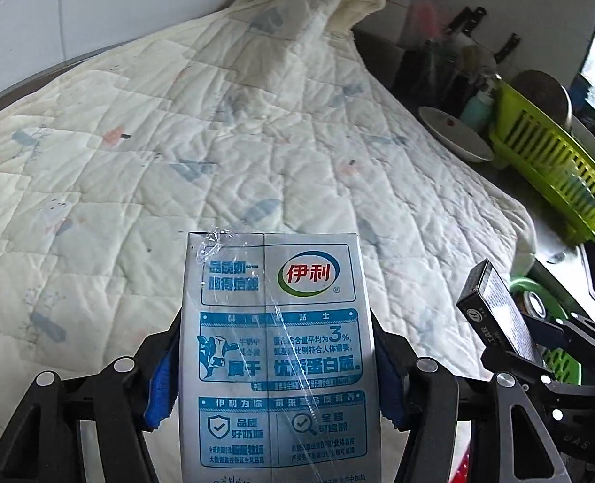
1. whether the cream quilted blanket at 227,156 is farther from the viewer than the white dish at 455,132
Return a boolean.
false
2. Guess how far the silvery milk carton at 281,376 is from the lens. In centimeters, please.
8.0cm
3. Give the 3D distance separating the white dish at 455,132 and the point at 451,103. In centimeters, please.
17.4cm
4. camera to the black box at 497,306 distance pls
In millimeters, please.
138mm
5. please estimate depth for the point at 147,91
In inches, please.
11.4in
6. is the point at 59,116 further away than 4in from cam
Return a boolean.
true
